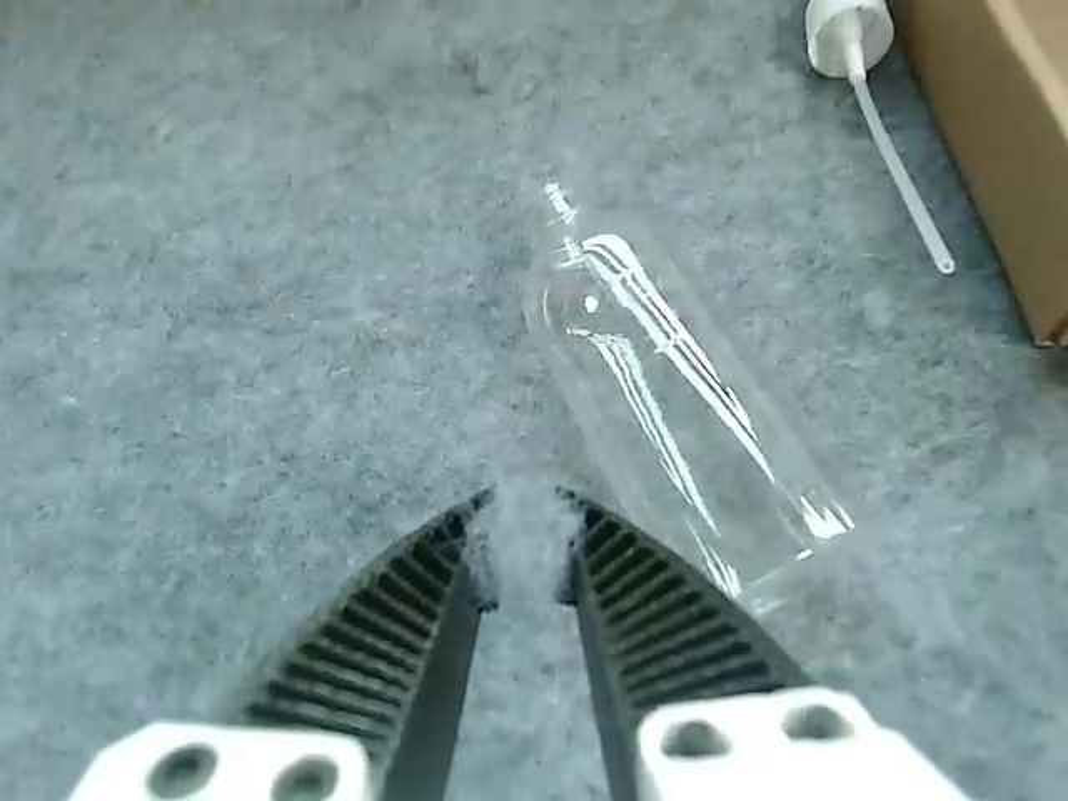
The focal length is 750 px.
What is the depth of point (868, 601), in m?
0.168
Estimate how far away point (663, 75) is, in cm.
23.9
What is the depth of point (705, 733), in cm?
7.7
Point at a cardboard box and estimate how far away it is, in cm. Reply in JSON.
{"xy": [988, 59], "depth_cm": 18.3}
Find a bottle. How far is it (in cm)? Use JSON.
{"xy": [703, 458], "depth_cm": 18.8}
